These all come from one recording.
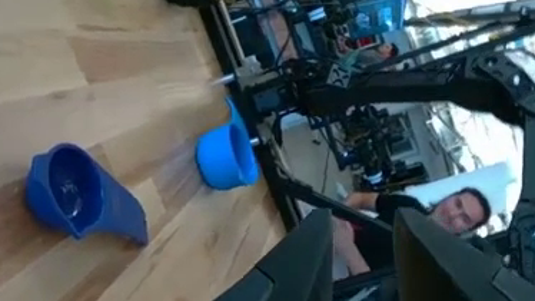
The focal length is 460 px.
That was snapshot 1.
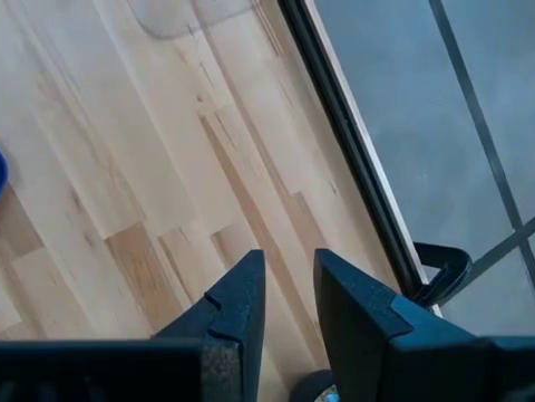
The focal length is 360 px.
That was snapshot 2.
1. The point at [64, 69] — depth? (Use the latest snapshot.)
Looks like 32.3 cm.
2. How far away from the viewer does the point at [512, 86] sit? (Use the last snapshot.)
184.8 cm.
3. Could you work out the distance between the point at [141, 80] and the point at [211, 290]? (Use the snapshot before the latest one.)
The distance is about 21.5 cm.
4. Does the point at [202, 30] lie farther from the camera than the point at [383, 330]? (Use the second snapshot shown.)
yes
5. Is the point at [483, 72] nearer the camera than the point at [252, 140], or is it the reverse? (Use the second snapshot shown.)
The point at [252, 140].
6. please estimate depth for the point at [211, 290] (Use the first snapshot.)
Depth: 45.9 cm.
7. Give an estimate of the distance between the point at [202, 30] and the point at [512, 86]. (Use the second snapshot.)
The distance is about 201.4 cm.
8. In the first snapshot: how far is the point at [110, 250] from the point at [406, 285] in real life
Approximately 28.5 cm.
